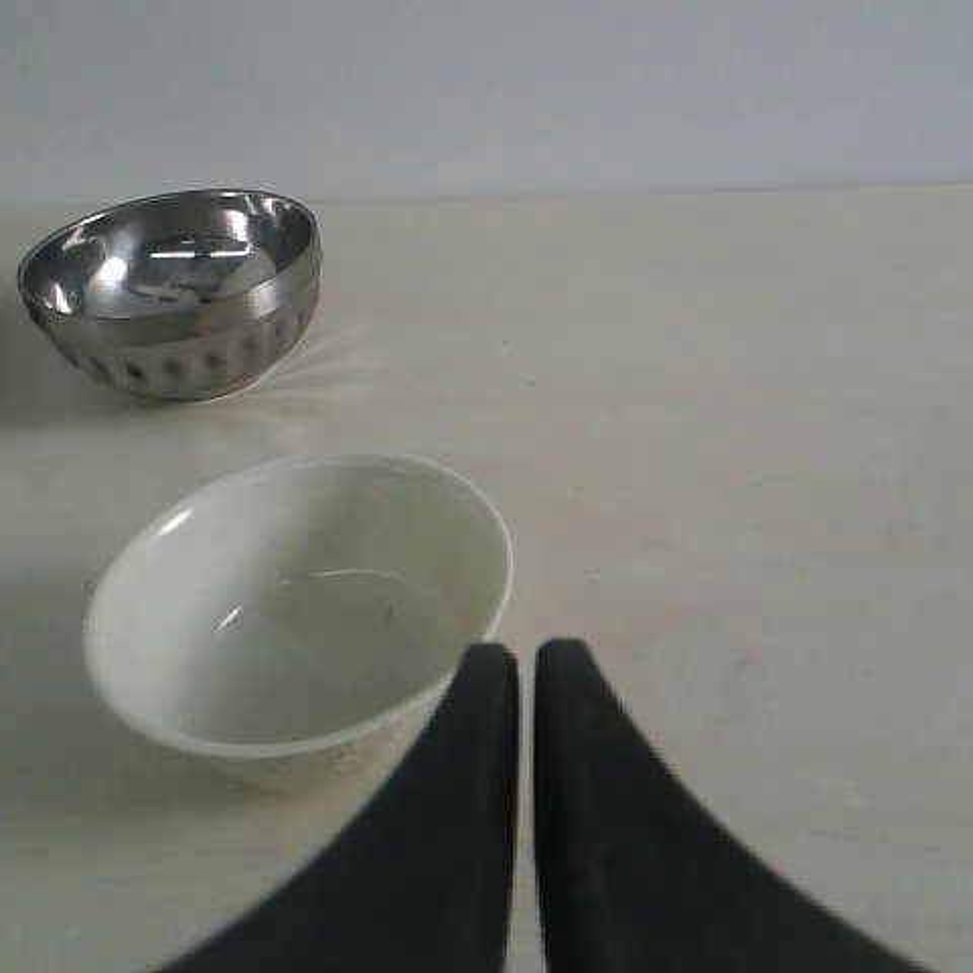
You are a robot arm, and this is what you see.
Along the approach vector, what's the offset from the TCP to the white bowl @ 288,617?
Roughly 0.214 meters.
To get my fingers lined up with the white bowl @ 288,617, which way and how far do I move sideways?
0.084 meters left or so.
